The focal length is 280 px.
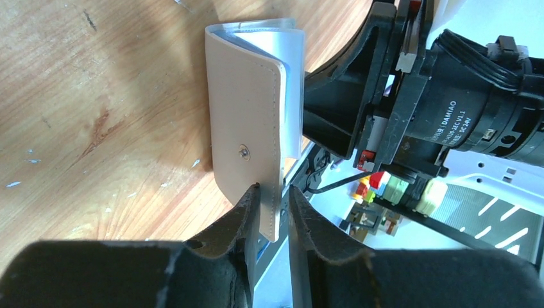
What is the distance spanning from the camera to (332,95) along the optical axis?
0.187 metres

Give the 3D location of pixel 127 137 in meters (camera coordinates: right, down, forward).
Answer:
(-0.076, -0.010, 0.139)

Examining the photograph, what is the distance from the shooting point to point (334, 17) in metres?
0.277

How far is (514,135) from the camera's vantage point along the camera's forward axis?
147mm

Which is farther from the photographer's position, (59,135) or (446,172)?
(446,172)

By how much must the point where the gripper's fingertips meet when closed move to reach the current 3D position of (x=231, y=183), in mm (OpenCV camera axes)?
(-28, 0, 29)

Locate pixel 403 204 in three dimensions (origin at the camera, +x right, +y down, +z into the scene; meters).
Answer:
(1.880, 0.709, 4.120)

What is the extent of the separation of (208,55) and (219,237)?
0.110 m

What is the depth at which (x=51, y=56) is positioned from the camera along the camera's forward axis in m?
0.101

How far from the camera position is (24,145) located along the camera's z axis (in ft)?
0.343

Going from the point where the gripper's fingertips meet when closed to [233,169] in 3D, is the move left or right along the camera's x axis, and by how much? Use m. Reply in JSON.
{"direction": "left", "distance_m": 0.026}

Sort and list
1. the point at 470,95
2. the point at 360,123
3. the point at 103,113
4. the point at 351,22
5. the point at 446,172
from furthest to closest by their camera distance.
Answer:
the point at 446,172, the point at 351,22, the point at 360,123, the point at 470,95, the point at 103,113

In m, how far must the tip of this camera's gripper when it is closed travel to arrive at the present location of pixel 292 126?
0.064

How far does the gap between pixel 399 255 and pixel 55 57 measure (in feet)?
0.421

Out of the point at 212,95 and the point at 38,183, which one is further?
the point at 212,95

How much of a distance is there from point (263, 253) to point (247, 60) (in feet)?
0.952

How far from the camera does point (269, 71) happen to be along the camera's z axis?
0.120 metres

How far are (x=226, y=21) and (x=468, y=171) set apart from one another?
32.6 centimetres

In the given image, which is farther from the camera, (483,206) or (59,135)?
(483,206)

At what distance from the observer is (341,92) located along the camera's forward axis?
0.599 feet

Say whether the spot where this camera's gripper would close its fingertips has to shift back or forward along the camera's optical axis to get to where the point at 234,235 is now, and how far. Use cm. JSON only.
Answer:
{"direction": "back", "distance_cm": 6.9}

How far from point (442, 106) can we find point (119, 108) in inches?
6.53

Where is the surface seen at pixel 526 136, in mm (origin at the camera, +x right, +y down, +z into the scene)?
(130, -11, 143)

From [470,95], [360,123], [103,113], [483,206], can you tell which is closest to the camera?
[103,113]

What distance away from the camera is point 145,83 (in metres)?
0.136

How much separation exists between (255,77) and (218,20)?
0.056 m

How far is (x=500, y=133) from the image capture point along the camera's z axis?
148 millimetres
